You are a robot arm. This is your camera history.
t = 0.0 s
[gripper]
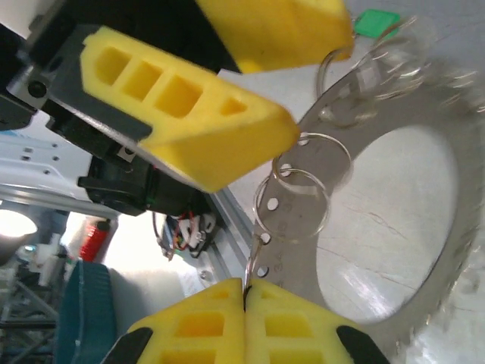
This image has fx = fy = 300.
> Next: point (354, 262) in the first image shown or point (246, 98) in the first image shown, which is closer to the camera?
Point (246, 98) in the first image shown.
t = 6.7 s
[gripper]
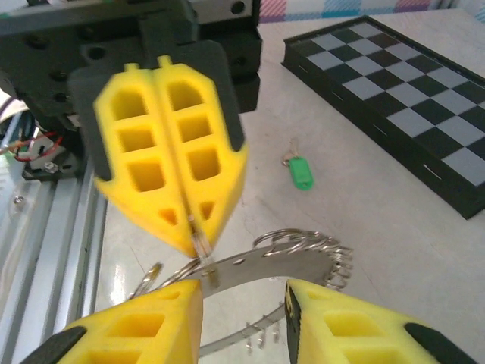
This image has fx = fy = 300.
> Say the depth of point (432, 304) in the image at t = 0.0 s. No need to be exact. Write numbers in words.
One hundred seventy-eight millimetres.
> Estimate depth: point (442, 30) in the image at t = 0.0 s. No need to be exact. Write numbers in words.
Two hundred seventeen millimetres.
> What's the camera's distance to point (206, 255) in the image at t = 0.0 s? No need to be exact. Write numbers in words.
Three hundred eighty-three millimetres.
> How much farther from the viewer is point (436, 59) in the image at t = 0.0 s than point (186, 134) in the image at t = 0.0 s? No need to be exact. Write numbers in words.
One hundred forty-three millimetres.
